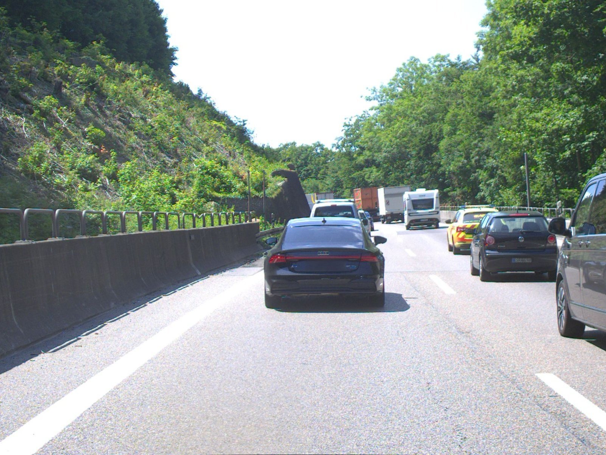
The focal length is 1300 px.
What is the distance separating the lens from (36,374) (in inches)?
482

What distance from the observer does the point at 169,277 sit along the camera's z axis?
26.1 m

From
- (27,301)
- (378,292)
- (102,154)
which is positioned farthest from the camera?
(102,154)

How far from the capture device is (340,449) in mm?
8365

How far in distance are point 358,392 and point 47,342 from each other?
4943mm

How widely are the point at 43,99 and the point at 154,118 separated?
1068 centimetres

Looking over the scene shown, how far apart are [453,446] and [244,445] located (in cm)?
138

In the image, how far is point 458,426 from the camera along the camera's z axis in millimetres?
9346

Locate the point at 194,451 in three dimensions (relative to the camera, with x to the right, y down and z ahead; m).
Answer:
(-0.69, 1.41, 8.26)

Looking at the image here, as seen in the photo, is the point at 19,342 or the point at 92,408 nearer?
the point at 92,408

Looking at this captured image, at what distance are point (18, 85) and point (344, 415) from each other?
55.7 meters

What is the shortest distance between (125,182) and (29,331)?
4615 cm

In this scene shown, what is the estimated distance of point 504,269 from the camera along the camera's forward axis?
85.7ft

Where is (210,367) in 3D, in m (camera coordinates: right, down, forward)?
(-0.92, 1.38, 12.92)

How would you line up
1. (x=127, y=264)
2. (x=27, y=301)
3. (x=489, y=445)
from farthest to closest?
(x=127, y=264), (x=27, y=301), (x=489, y=445)

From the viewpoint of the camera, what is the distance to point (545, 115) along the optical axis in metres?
65.0

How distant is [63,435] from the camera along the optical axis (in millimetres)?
8897

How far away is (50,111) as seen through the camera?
204 feet

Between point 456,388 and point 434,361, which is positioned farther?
point 434,361

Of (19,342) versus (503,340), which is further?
(503,340)

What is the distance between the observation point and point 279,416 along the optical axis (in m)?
9.72

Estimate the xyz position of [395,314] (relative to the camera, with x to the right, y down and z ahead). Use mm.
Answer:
(1393, 1291, 19507)

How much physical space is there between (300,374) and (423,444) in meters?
3.71
